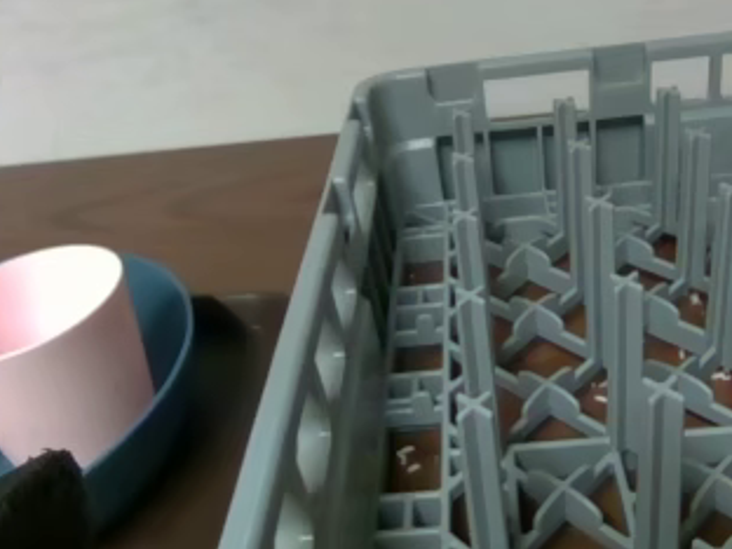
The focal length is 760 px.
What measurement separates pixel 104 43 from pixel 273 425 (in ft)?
1.613

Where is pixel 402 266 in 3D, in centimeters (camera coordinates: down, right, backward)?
(-0.5, 2.2, -43.0)

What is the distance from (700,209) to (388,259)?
161 mm

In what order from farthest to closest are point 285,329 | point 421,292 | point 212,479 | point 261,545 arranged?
point 421,292 > point 212,479 > point 285,329 > point 261,545

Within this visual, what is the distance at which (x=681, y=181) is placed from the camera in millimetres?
371

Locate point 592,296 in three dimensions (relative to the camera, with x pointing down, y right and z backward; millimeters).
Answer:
(10, 99, -324)

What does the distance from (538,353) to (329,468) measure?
14.3 centimetres

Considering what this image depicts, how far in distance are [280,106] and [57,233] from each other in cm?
19.1

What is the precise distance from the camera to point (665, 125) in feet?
1.337

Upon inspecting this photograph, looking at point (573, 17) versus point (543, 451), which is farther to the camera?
point (573, 17)

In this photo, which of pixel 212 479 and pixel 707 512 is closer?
pixel 707 512

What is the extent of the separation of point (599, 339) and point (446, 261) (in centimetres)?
10.7

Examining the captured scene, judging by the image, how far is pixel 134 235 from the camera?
53.9cm

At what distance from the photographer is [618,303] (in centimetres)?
25.5

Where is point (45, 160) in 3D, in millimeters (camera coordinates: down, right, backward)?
(-98, -271, -678)

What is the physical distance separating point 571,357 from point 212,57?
397mm

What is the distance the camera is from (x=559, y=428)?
0.311m

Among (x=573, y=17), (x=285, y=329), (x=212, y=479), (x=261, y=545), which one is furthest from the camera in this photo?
(x=573, y=17)

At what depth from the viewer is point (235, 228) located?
52.1cm

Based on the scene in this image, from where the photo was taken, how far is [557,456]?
291 mm

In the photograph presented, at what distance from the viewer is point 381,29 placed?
57.4cm

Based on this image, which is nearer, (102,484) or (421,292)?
(102,484)

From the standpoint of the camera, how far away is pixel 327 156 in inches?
23.36
